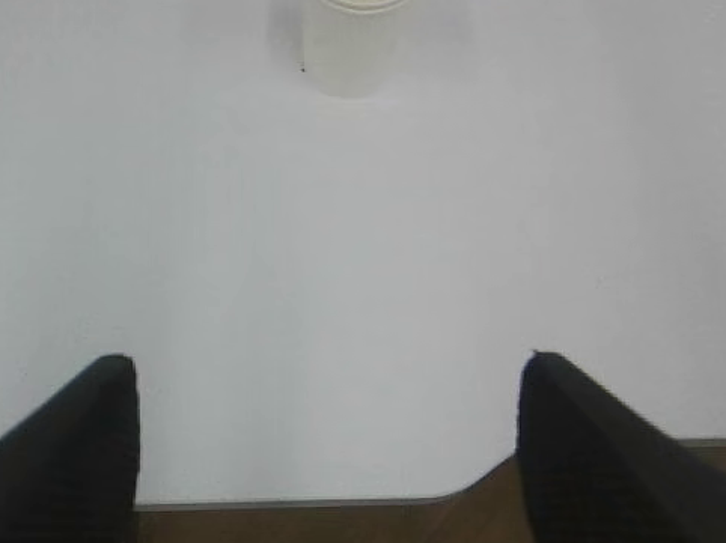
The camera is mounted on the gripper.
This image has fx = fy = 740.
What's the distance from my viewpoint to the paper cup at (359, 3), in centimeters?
~37.5 cm
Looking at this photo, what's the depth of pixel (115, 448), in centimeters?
~10.4 cm
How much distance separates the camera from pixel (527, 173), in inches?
~17.0 in
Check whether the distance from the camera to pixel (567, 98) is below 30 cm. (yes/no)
no
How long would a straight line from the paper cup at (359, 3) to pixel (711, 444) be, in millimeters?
~282 mm
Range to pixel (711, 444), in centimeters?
~38.7 cm
